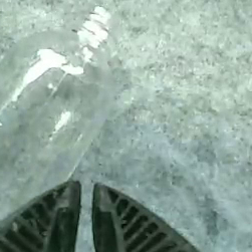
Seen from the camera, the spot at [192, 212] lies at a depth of 16.4 cm.
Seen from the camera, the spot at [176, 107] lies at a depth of 17.8 cm.
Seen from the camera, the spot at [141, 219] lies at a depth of 11.5 cm.
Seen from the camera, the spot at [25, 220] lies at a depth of 11.1 cm.
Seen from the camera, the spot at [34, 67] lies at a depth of 18.8 cm.
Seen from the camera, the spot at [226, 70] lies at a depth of 18.2 cm.
